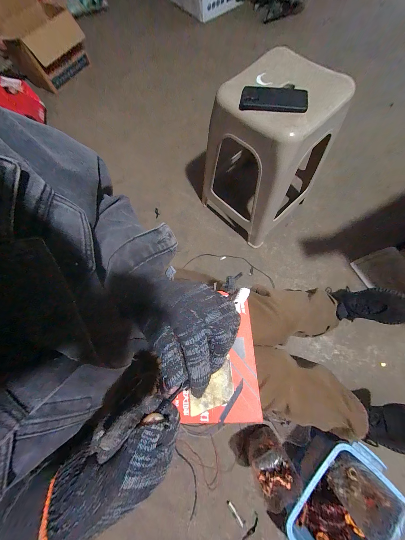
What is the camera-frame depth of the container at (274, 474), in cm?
56.8
